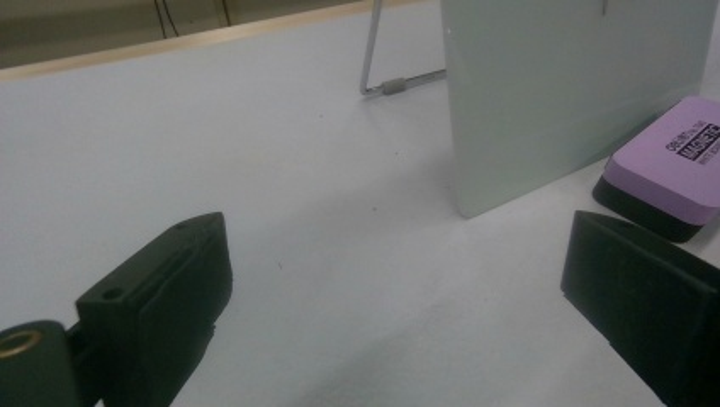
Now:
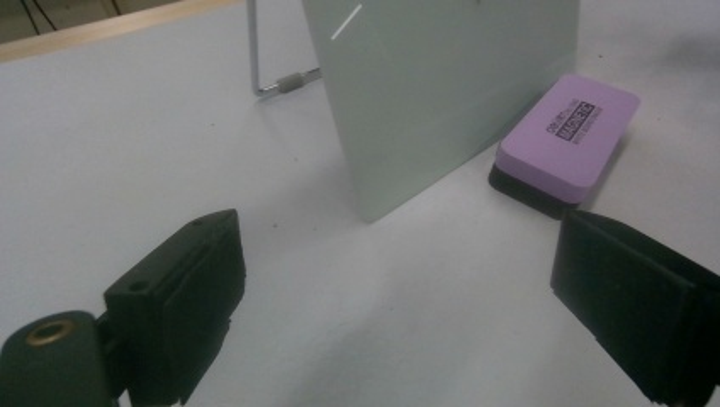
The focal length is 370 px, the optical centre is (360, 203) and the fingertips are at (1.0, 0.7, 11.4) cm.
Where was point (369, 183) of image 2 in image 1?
[473, 178]
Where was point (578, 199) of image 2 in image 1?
[701, 220]
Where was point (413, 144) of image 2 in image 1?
[521, 146]
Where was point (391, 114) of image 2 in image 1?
[505, 114]
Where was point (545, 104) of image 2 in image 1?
[665, 123]
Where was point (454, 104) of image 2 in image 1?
[567, 111]
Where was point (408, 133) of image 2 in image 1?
[518, 134]
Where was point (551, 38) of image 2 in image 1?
[677, 56]
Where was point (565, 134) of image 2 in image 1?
[688, 153]
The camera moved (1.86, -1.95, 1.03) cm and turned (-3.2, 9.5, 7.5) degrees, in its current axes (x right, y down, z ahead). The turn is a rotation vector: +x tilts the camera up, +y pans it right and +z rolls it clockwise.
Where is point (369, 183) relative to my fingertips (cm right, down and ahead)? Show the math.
Same point in image 1: (473, 178)
Lens distortion: small
Without the rotation = (473, 178) rotated by (3.2, -9.5, -7.5) degrees = (404, 148)
Shift in x = 404 - 369 = 35 px
Pixels from centre = 404 - 360 = 44 px
Depth = (focal length · move right - pixels from centre · move ahead) / shift = (370 · 1.86 - 44 · 1.03) / 35 = (688.2 - 45.32) / 35 = 642.88 / 35 = 18.4 cm
Right of the camera = (x - centre x) · depth / focal length = (369 - 360) · 18.4 / 370 = 0.4 cm
Down from the camera = (y - centre y) · depth / focal length = (183 - 203) · 18.4 / 370 = -1.0 cm
Offset = (right, down, depth) - fingertips = (0.4, -1.0, 18.4) - (1.0, 0.7, 11.4) = (-0.6, -1.7, 7.0) cm
Would closing now pinch that exact spot? no
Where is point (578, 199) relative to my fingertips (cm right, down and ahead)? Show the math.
Same point in image 1: (701, 220)
Lens distortion: small
Without the rotation = (701, 220) rotated by (3.2, -9.5, -7.5) degrees = (601, 163)
Shift in y = 163 - 199 = -36 px
Pixels from centre = 163 - 203 = -40 px
Depth = (focal length · move down - pixels from centre · move ahead) / shift = (370 · (-1.95) - (-40) · 1.03) / (-36) = (-721.5 - (-41.2)) / (-36) = -680.3 / (-36) = 18.9 cm
Right of the camera = (x - centre x) · depth / focal length = (578 - 360) · 18.9 / 370 = 11.1 cm
Down from the camera = (y - centre y) · depth / focal length = (199 - 203) · 18.9 / 370 = -0.2 cm
Offset = (right, down, depth) - fingertips = (11.1, -0.2, 18.9) - (1.0, 0.7, 11.4) = (10.1, -0.9, 7.5) cm
Would closing now pinch that exact spot? no
